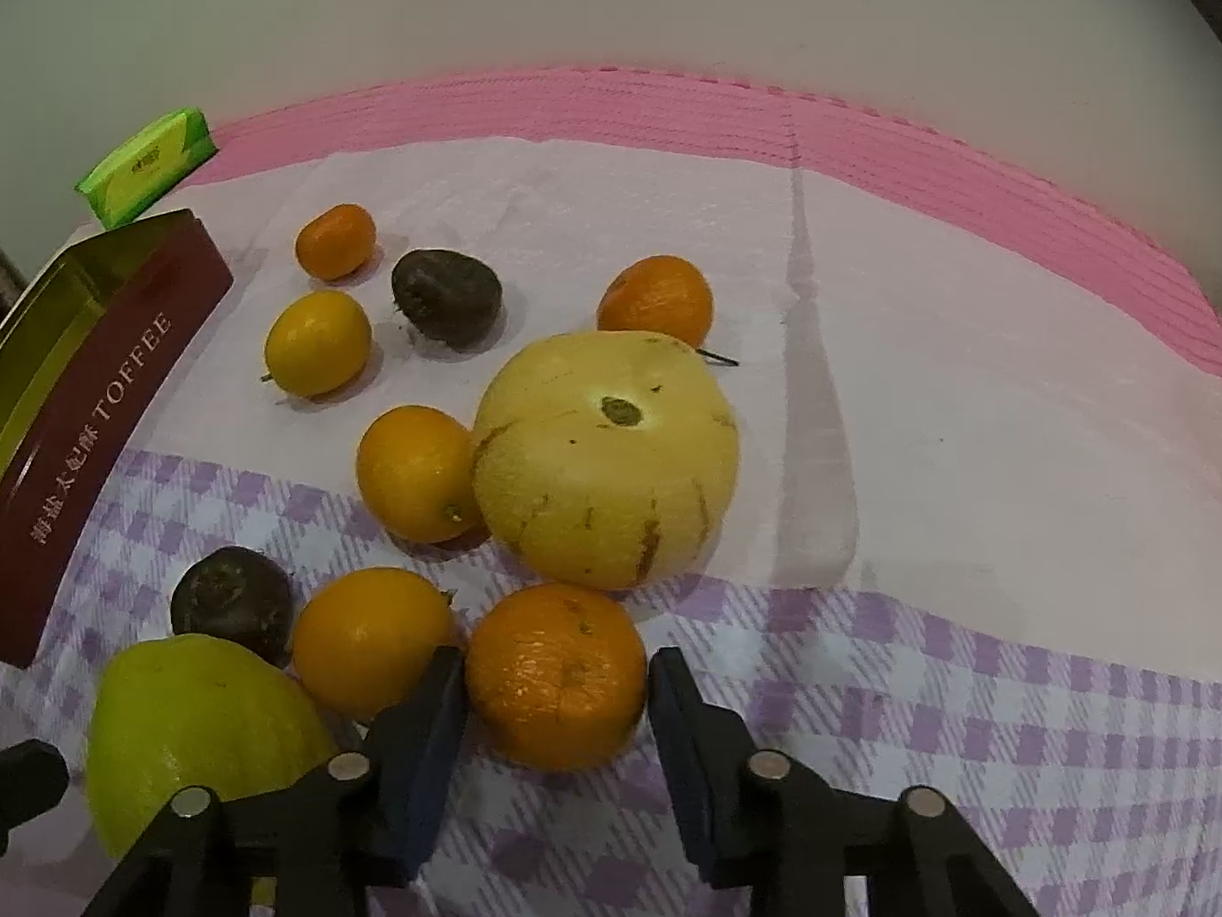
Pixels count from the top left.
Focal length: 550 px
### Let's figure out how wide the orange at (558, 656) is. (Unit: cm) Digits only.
3.6

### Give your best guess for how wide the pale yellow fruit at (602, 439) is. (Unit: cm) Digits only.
6.0

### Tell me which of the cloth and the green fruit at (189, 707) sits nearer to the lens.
green fruit

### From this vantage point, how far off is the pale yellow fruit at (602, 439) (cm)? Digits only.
11.1

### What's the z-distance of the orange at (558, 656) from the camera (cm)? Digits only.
10.1

